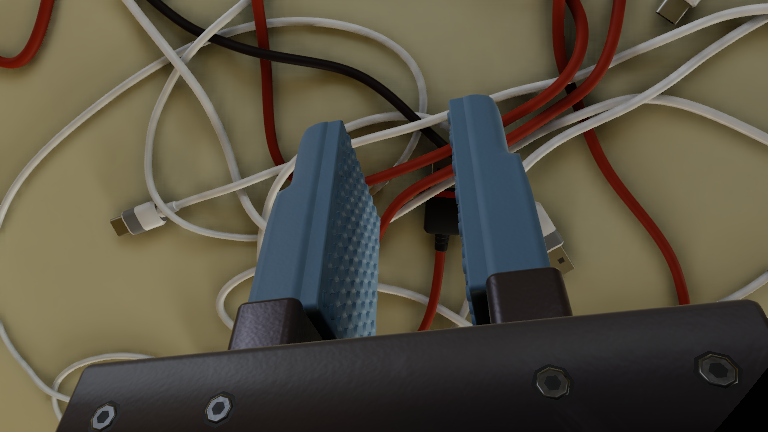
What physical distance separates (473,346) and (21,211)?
22.9 cm

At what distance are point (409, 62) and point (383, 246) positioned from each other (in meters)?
0.074

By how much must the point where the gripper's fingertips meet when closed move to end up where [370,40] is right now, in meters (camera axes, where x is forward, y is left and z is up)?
(0.050, 0.012, 0.050)

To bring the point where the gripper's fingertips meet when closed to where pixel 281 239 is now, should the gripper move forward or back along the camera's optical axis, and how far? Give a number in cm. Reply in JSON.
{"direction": "back", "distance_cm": 3.5}

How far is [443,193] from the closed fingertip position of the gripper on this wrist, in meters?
0.063

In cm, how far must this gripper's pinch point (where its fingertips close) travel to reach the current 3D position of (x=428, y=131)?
5.5

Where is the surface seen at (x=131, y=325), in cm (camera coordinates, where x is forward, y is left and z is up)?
(23.5, 11.7, -5.1)

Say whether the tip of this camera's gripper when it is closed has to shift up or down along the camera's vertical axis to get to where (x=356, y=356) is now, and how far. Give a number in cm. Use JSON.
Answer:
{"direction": "down", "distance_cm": 3.2}

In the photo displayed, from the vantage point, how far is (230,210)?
0.209m

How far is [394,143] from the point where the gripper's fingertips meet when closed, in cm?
6.5

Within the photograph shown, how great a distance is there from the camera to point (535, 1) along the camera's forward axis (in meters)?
0.172

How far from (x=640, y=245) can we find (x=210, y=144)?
175 mm

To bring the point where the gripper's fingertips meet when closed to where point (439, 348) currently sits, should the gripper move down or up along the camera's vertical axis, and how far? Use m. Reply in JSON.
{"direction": "down", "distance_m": 0.030}

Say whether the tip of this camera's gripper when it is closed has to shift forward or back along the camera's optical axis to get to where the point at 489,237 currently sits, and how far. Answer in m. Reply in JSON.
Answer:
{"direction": "back", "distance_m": 0.046}

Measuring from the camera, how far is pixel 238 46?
17.8 cm

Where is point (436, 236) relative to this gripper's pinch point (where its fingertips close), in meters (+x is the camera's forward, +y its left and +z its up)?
(0.069, -0.014, -0.021)

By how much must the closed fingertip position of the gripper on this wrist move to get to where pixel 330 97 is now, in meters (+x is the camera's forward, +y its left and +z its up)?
(0.059, 0.027, 0.032)

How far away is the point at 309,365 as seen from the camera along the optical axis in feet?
0.226

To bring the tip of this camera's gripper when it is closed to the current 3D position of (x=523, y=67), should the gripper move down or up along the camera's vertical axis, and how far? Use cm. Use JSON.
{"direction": "up", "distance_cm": 4.0}

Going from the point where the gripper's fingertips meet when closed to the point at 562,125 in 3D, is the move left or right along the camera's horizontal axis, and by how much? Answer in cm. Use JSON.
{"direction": "right", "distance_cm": 5.7}
